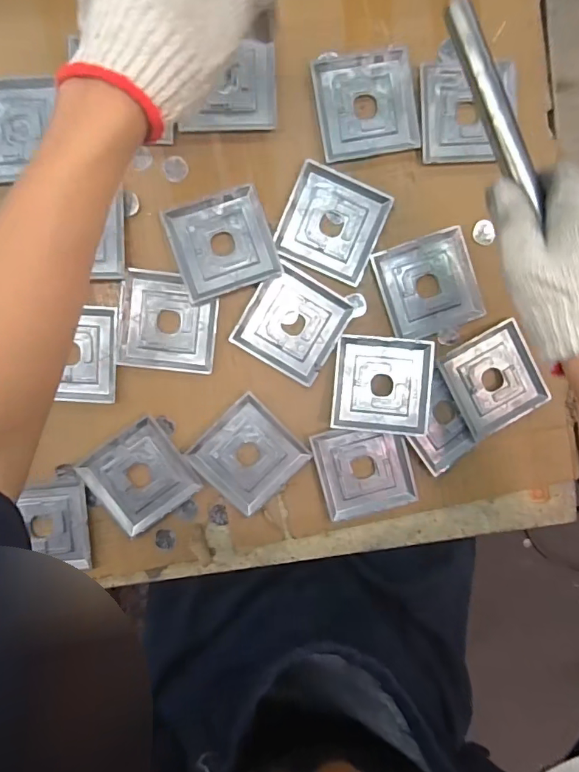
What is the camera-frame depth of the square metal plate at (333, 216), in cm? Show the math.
Opposite edges: (351, 177), (312, 270)
Physical size parallel to the image plane ≈ 9.4 cm
Size in the image = sqrt((351 - 312)^2 + (270 - 177)^2) = 101 px
Focal length ≈ 470 px
Depth = focal length * physical size / size in the image = 470 * 9.4 / 101 = 43.7 cm
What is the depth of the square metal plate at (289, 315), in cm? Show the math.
Opposite edges: (359, 294), (303, 386)
Physical size parallel to the image plane ≈ 10.3 cm
Size in the image = sqrt((359 - 303)^2 + (386 - 294)^2) = 108 px
Depth = focal length * physical size / size in the image = 470 * 10.3 / 108 = 44.8 cm
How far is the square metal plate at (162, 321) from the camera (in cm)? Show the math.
Opposite edges: (168, 273), (168, 371)
Physical size parallel to the image plane ≈ 9.3 cm
Size in the image = 371 - 273 = 98 px
Depth = focal length * physical size / size in the image = 470 * 9.3 / 98 = 44.6 cm
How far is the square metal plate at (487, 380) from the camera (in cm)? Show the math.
Opposite edges: (473, 337), (517, 421)
Physical size parallel to the image plane ≈ 9.1 cm
Size in the image = sqrt((517 - 473)^2 + (421 - 337)^2) = 95 px
Depth = focal length * physical size / size in the image = 470 * 9.1 / 95 = 45.0 cm
